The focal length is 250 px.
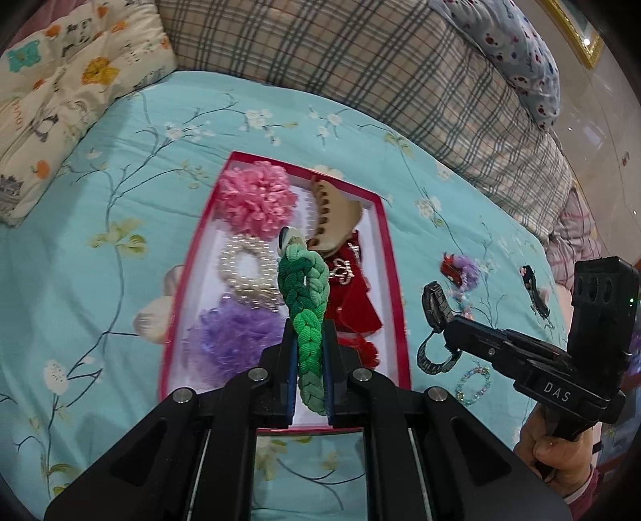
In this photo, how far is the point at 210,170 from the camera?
274 mm

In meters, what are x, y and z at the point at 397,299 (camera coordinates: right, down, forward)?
(0.095, 0.040, 0.253)

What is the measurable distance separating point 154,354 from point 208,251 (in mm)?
109

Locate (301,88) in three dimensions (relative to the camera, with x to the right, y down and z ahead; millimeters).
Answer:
(-14, -331, 386)

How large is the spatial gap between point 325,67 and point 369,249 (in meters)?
0.342

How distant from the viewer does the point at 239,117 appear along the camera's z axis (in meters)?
0.316

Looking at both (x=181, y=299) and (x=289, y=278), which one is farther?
(x=181, y=299)

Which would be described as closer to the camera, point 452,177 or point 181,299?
point 181,299

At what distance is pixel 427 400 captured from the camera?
0.061 m

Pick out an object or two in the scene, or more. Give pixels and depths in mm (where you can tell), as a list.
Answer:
- bed (140, 225): 208 mm
- beaded bracelet (475, 385)
- red-rimmed tray (395, 297): 257 mm
- black hair clip (535, 295)

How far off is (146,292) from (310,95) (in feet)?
1.357

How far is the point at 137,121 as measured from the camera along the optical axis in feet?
0.824

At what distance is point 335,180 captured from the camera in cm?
31.1

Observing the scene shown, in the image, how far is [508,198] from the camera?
0.548 meters

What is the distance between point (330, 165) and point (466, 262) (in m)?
0.267

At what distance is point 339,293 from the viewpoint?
0.795 ft

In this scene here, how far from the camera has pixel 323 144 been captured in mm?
354

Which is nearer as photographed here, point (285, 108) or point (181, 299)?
point (181, 299)
